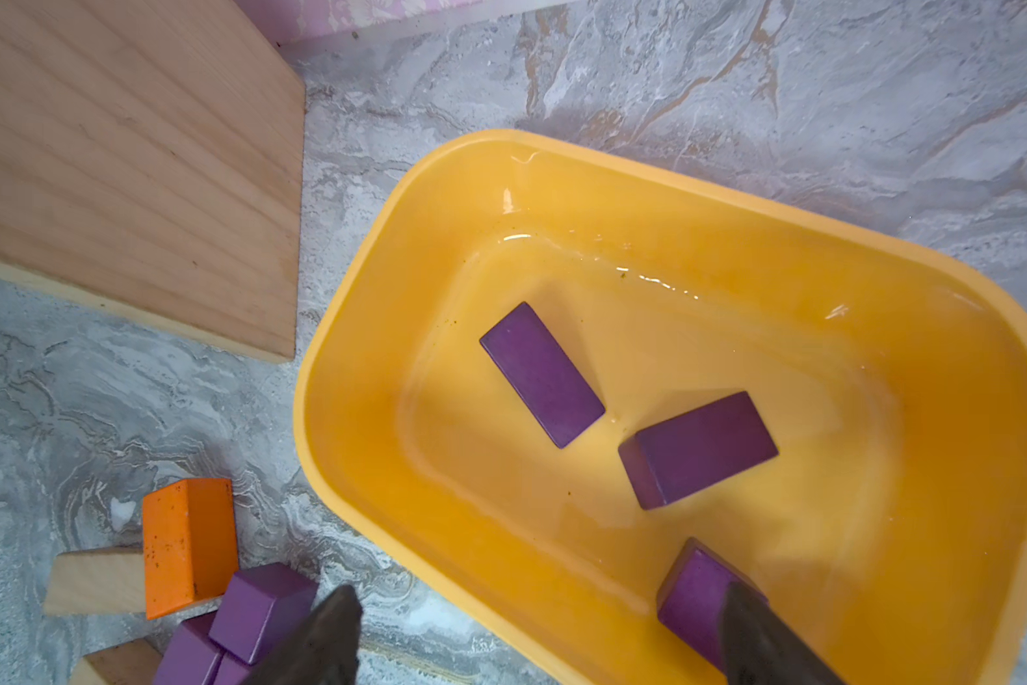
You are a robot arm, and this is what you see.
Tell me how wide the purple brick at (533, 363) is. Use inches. 1.1 in
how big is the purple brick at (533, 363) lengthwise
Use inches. 2.5 in
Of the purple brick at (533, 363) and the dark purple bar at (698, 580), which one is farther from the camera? the purple brick
